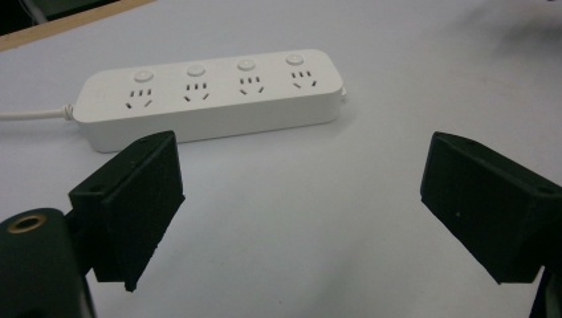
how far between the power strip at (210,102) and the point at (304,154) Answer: about 80 millimetres
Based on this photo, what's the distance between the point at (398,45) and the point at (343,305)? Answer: about 295 millimetres
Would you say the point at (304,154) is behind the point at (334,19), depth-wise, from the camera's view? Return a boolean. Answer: false
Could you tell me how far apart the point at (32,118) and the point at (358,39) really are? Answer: about 330 millimetres
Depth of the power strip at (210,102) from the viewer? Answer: about 213 millimetres
